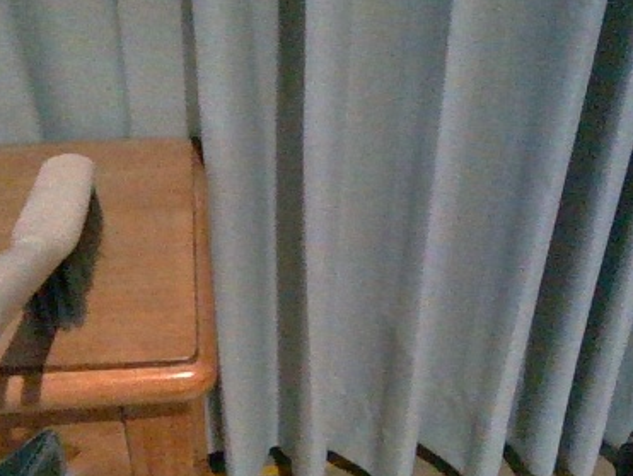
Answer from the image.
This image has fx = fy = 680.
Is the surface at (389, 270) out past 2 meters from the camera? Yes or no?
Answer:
no
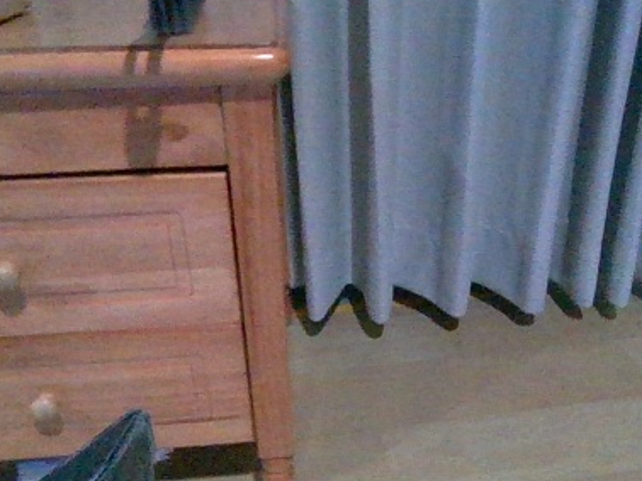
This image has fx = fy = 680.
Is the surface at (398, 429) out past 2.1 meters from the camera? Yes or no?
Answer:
no
